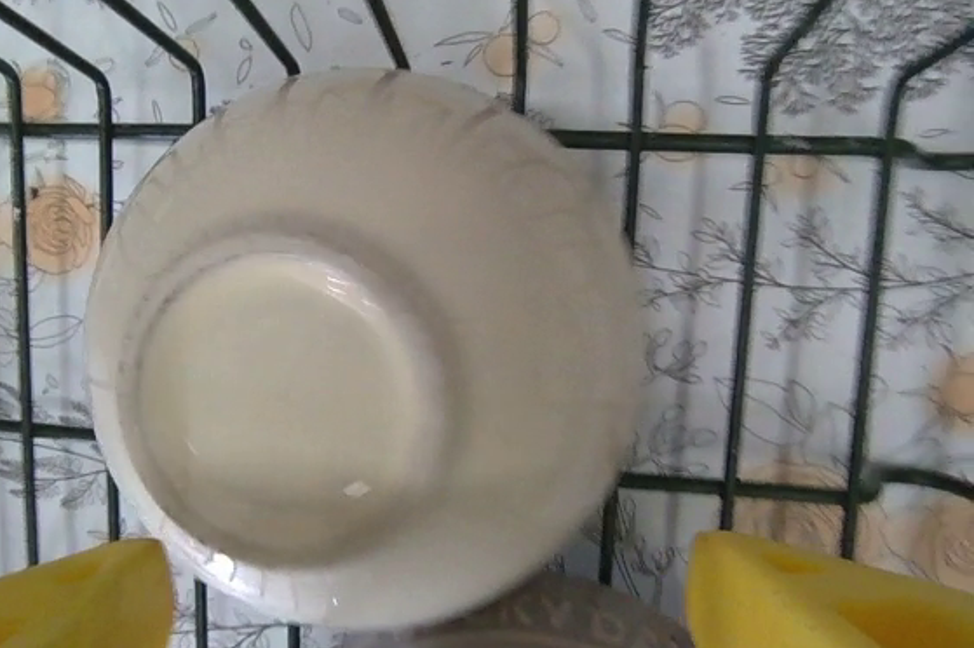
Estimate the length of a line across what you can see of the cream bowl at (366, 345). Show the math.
Physical size ≈ 9.7 cm
Edge pixels: (345, 72), (388, 628)
Size in pixels = sqrt((388 - 345)^2 + (628 - 72)^2) = 558 px
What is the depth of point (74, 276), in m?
0.20
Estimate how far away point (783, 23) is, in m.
0.16
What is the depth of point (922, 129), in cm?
15.8
